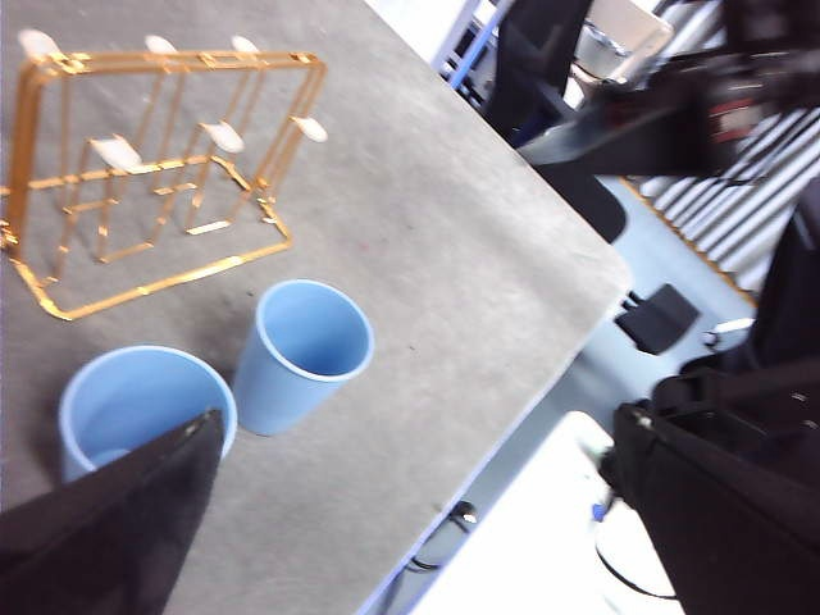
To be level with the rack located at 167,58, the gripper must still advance 12 inches.
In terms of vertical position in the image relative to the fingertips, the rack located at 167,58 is further up.
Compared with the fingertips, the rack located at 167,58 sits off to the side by 7 inches left.
